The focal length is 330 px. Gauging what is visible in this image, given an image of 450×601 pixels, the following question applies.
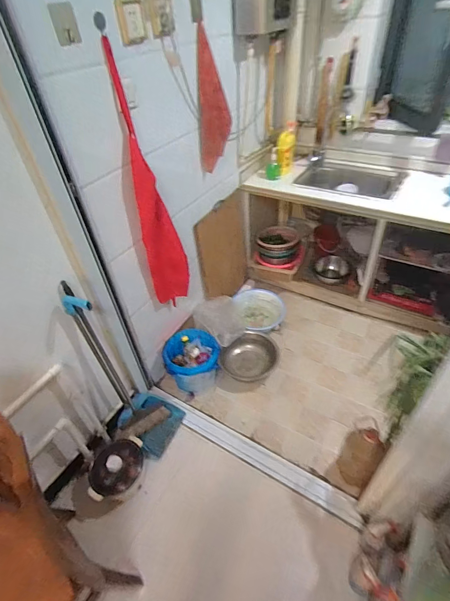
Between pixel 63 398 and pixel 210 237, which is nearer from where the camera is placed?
pixel 63 398

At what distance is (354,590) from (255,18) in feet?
7.123

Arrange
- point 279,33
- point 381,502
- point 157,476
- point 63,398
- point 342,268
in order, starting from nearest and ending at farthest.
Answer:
point 381,502 → point 63,398 → point 157,476 → point 279,33 → point 342,268

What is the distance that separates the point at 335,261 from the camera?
2164 mm

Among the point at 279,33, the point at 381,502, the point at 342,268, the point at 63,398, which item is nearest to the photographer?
the point at 381,502

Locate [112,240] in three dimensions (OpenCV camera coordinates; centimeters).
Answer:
(-42.7, -22.9, 126.4)

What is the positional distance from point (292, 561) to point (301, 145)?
209.9cm

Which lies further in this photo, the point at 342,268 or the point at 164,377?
the point at 342,268

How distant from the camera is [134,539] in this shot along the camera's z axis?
1270 mm

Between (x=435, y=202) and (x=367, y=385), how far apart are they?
3.098 feet

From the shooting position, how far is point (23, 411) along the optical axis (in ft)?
3.670

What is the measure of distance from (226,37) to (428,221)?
1245 mm

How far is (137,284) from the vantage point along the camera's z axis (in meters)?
1.448

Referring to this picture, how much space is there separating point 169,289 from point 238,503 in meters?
0.968

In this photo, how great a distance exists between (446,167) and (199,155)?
1316 mm

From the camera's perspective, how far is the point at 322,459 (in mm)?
1482

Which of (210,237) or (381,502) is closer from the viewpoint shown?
(381,502)

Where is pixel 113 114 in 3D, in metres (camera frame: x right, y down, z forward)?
(-0.369, -0.617, 1.106)

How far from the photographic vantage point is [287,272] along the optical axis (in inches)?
88.06

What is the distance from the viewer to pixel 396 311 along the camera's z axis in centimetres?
195.6

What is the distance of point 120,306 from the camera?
1407 millimetres

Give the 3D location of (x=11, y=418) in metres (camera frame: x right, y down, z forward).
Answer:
(-0.702, 0.390, 1.096)

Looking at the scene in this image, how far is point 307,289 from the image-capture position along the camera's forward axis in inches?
85.47
